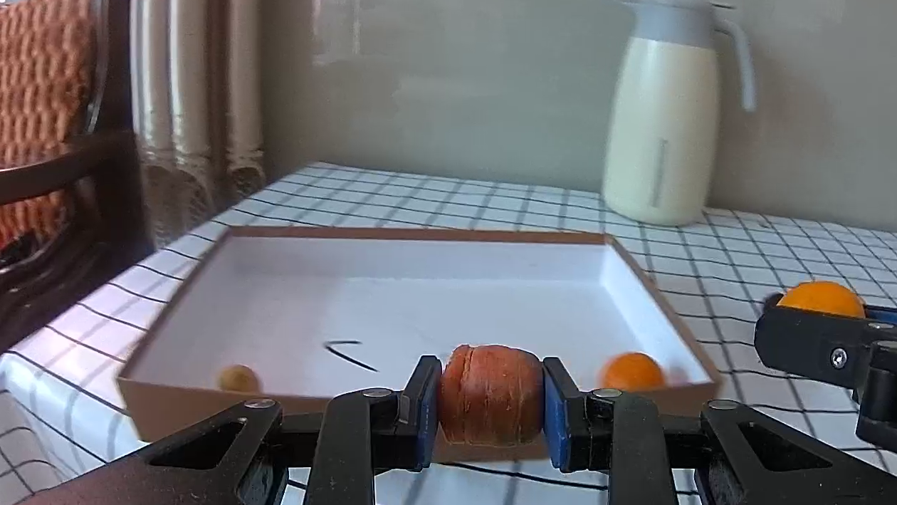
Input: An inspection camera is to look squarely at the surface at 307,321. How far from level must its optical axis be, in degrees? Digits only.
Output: 89
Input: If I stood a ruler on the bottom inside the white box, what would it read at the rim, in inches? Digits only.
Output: 1.6
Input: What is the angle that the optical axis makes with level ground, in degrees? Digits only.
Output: 25
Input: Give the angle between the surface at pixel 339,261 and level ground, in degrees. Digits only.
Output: 84
